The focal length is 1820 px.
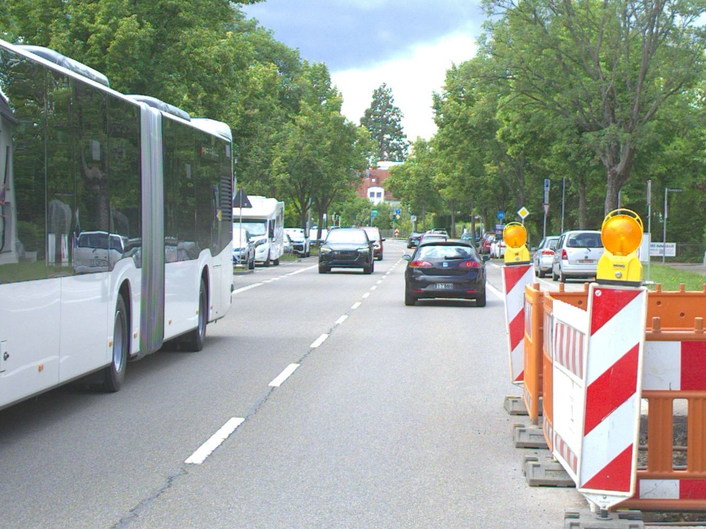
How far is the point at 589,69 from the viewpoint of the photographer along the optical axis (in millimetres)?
71372

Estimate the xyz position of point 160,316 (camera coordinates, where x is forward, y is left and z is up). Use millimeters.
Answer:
(18511, 1952, -519)

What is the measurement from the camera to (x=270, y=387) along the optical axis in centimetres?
1838

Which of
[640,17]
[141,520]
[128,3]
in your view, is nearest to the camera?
[141,520]

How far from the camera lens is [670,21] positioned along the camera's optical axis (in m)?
69.1

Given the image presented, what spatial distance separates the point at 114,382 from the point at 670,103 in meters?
53.0

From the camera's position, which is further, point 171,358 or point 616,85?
point 616,85

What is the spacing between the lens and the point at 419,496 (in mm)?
10822

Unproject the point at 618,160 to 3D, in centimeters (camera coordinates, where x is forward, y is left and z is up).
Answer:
(7827, -1145, 445)

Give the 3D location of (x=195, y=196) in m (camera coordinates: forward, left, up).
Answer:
(21.00, 1.81, 0.77)

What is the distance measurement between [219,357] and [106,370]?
21.1ft

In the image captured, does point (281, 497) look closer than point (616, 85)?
Yes

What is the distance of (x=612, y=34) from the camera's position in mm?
72419

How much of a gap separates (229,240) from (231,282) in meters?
0.56

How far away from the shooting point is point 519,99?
78420 millimetres

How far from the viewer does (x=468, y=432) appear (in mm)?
14417

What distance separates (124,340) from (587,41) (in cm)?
6368

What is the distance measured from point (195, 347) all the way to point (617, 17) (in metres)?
52.5

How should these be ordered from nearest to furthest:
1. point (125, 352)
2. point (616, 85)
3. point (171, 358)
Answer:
1. point (125, 352)
2. point (171, 358)
3. point (616, 85)

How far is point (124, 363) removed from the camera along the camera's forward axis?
1658 centimetres

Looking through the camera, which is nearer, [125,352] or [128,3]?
[125,352]

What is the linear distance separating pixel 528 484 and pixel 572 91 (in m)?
60.5

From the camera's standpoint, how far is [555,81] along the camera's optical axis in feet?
227
